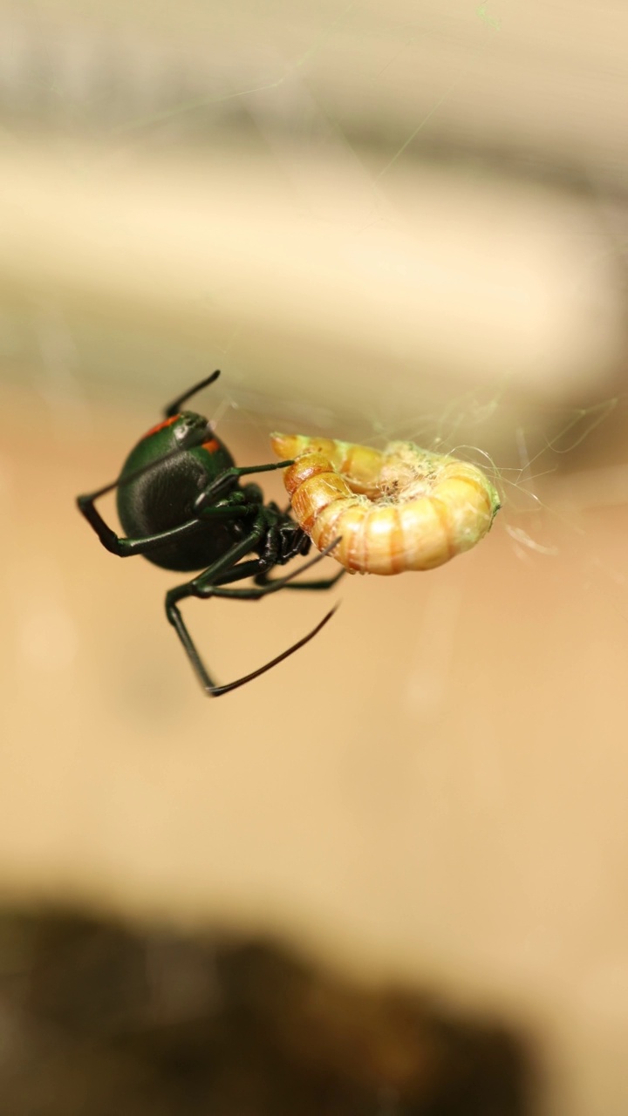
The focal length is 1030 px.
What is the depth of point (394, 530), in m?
0.049
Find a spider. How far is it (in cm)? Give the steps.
Position in the image: (202, 523)
Edge pixels: (144, 434), (292, 653)
Size in the image = √((292 − 144)² + (653 − 434)²) = 264 px
True size ≈ 1.5 cm
Depth = focal length × true size ÷ size in the image = 1030 × 1.5 ÷ 264 = 5.9 cm
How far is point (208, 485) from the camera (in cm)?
5.7
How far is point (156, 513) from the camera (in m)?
0.059
